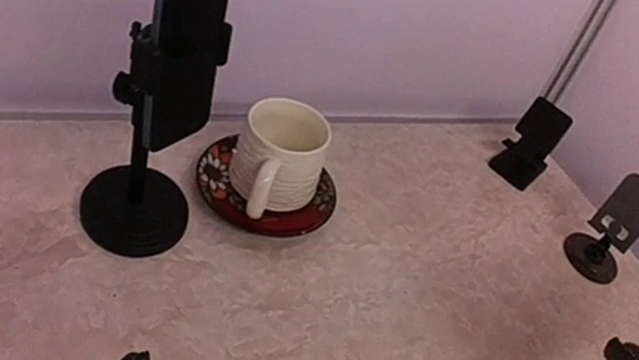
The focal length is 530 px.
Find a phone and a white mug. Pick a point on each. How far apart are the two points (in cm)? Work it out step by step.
Phone: pixel (189, 33), depth ≈ 35.3 cm
White mug: pixel (286, 168), depth ≈ 51.8 cm
Gap across the image ≈ 11.7 cm
Depth gap = 51.8 − 35.3 = 16.5 cm
Total distance = √(gap across the image² + depth gap²) = √(11.7² + 16.5²) = 20.2 cm
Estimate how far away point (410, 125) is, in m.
0.817
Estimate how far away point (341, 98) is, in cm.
76.9
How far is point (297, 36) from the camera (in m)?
0.668
